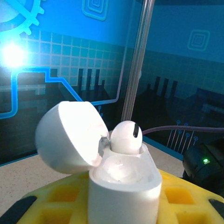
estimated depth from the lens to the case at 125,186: 2.1 in.
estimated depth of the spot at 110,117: 35.7 in.
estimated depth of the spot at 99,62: 29.1 in.
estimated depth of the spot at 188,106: 29.8 in.
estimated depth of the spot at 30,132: 24.5 in.
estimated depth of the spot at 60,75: 25.0 in.
